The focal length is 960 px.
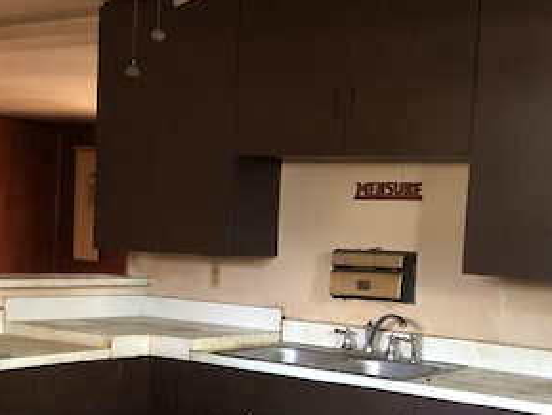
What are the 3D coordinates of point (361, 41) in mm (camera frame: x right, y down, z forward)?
(305, -582, 3462)

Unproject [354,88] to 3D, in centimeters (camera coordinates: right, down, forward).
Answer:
(28, -42, 346)

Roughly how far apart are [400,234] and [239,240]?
645 millimetres

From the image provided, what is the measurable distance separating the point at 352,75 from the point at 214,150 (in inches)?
26.8

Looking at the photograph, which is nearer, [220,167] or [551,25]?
[551,25]

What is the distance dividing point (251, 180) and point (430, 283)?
0.84 metres

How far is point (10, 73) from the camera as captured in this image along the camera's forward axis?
6.33 m

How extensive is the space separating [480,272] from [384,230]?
2.08 ft

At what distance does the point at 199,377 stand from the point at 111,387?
1.05 feet

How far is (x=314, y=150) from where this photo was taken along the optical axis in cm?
358

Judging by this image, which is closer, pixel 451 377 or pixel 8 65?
pixel 451 377

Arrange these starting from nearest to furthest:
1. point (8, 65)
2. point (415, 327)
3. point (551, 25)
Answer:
point (551, 25) < point (415, 327) < point (8, 65)

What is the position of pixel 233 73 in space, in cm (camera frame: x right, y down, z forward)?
(-16, -51, 379)

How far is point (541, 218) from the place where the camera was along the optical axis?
305 centimetres

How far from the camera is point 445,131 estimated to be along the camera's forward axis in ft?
10.7

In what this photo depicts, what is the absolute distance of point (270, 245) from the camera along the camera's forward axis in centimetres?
399

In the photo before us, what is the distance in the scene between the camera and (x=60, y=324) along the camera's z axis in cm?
391

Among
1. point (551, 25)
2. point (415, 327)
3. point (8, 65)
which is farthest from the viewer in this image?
point (8, 65)

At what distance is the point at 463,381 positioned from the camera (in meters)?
3.08

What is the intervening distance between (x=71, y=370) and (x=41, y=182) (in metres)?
6.26

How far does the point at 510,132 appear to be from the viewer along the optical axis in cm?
312

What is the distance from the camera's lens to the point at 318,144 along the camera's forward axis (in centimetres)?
356

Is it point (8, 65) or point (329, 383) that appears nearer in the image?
point (329, 383)
